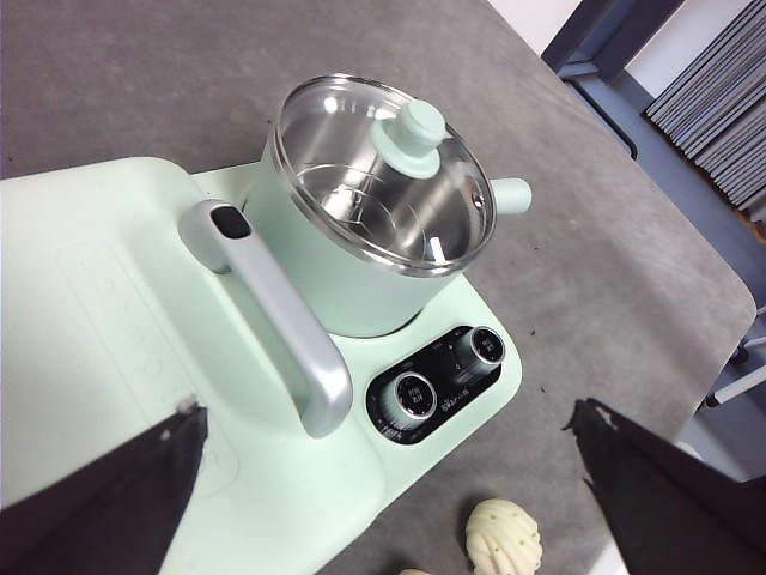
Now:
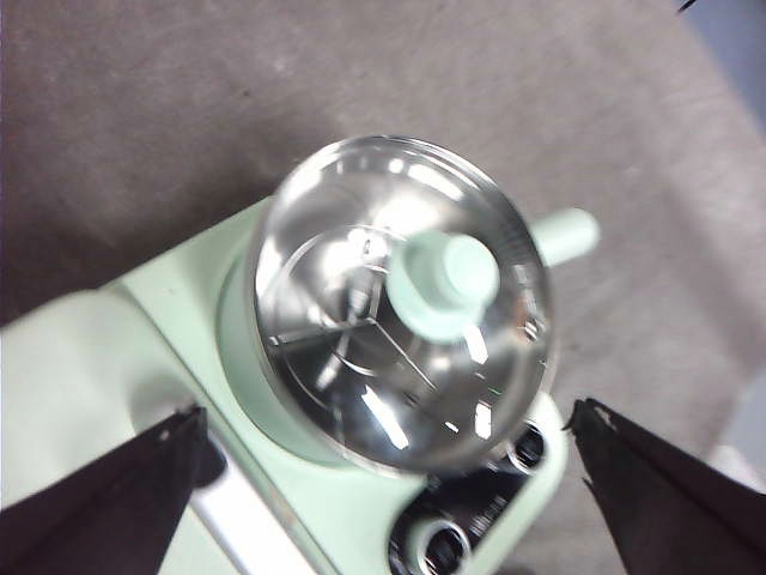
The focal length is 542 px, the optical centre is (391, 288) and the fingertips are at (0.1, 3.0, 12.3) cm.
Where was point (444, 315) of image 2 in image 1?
[413, 158]
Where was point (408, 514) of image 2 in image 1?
[384, 377]
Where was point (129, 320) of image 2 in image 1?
[183, 177]
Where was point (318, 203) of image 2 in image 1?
[324, 127]
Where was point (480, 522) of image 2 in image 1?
[448, 403]
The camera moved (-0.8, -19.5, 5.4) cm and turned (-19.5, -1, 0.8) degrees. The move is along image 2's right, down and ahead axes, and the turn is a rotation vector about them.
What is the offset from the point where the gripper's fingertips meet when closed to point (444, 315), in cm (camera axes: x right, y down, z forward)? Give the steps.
Same point in image 1: (413, 158)
Lens distortion: small
Without the rotation = (413, 158) rotated by (19.5, 1, -0.8) degrees = (423, -65)
Disparity in y = -65 - 315 = -380 px
Pixels from centre = -65 - 288 = -353 px
Depth = (focal length · move down - pixels from centre · move ahead) / disparity = (542 · (-19.5) - (-353) · 5.4) / (-380) = (-10569 - (-1906.2)) / (-380) = -8662.8 / (-380) = 22.8 cm
Right of the camera = (x - centre x) · depth / focal length = (444 - 391) · 22.8 / 542 = 2.2 cm
Down from the camera = (y - centre y) · depth / focal length = (315 - 288) · 22.8 / 542 = 1.1 cm
From the fingertips = (right, down, depth) - fingertips = (2.2, 1.1, 22.8) - (0.1, 3.0, 12.3) = (2.1, -1.9, 10.5) cm
Is that point where the fingertips would close? no
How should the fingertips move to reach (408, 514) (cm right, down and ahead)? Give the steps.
Same point in image 1: (384, 377)
Lens distortion: small
Without the rotation = (384, 377) rotated by (19.5, 1, -0.8) degrees = (393, 191)
Disparity in y = 191 - 514 = -323 px
Pixels from centre = 191 - 288 = -97 px
Depth = (focal length · move down - pixels from centre · move ahead) / disparity = (542 · (-19.5) - (-97) · 5.4) / (-323) = (-10569 - (-523.8)) / (-323) = -10045.2 / (-323) = 31.1 cm
Right of the camera = (x - centre x) · depth / focal length = (408 - 391) · 31.1 / 542 = 1.0 cm
Down from the camera = (y - centre y) · depth / focal length = (514 - 288) · 31.1 / 542 = 13.0 cm
From the fingertips = (right, down, depth) - fingertips = (1.0, 13.0, 31.1) - (0.1, 3.0, 12.3) = (0.9, 10.0, 18.8) cm
Is that point where the fingertips would close? no
